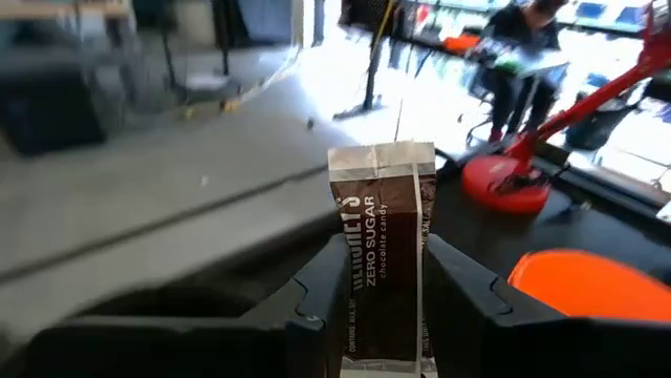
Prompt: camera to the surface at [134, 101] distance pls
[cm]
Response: 298.0 cm

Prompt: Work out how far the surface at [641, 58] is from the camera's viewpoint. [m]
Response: 0.497 m

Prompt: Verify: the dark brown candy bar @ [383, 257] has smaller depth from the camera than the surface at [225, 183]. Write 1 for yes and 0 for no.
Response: 1

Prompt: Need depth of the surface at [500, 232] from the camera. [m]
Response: 0.513 m

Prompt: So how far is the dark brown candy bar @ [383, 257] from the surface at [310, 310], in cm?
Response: 3.7 cm

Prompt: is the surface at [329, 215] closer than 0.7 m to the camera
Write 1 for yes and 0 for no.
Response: 1

